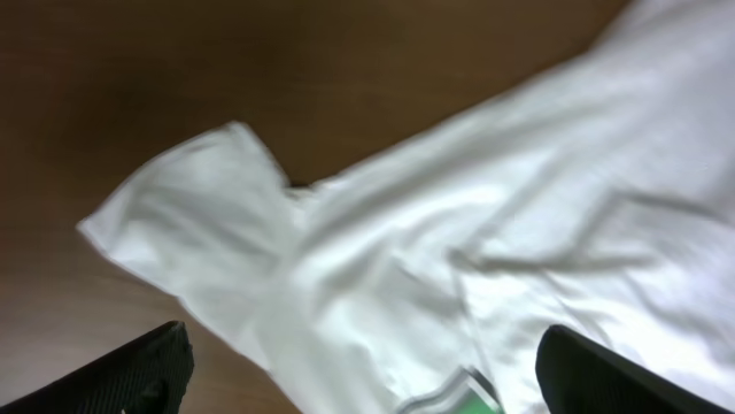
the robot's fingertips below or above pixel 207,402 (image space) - above
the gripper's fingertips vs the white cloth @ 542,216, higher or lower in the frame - lower
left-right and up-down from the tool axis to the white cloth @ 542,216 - 5.1 in to the right, 1.9 in down
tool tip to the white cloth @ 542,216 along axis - 6.8 in
